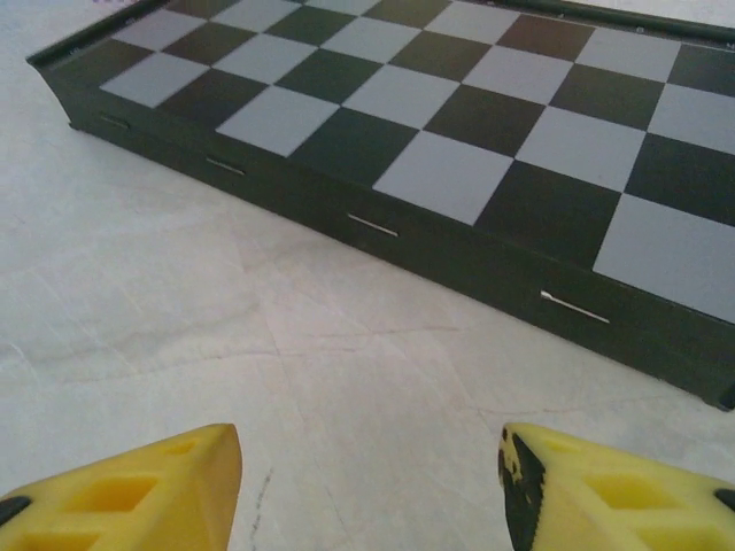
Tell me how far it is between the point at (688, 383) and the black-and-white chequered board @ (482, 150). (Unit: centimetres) 10.9 centimeters
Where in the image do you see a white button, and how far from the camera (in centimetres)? I can't find the white button in this picture.
